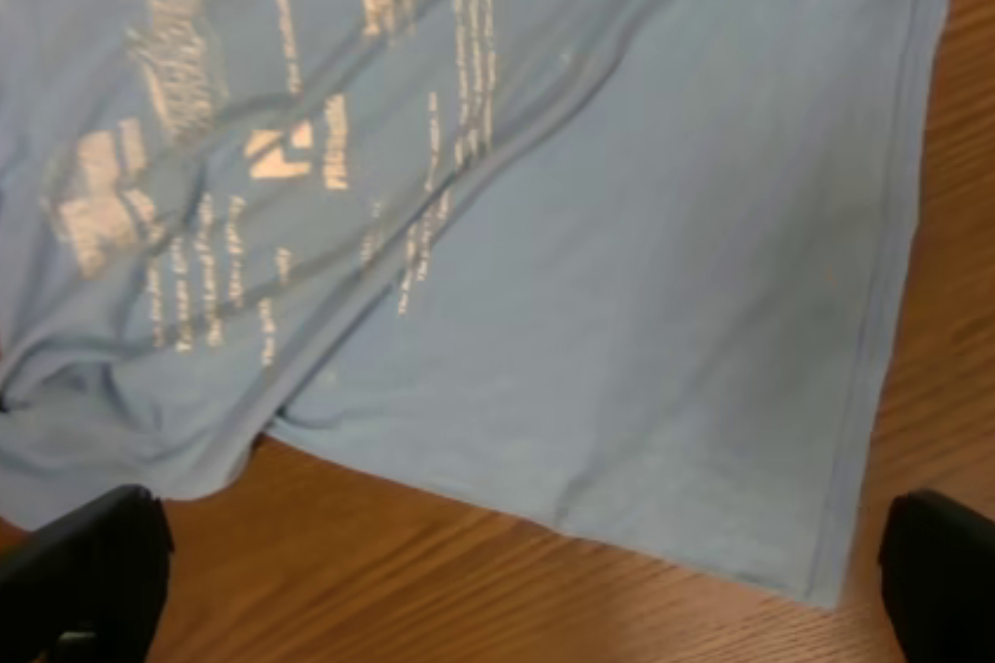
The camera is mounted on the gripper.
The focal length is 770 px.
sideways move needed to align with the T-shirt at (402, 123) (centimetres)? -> 7.1 centimeters to the left
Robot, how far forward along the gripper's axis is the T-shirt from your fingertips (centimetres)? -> 35.1 centimeters
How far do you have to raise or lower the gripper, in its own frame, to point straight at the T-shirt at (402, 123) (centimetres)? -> 4.4 centimeters down
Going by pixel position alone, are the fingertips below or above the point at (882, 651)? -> above
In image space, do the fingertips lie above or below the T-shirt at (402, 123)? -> below
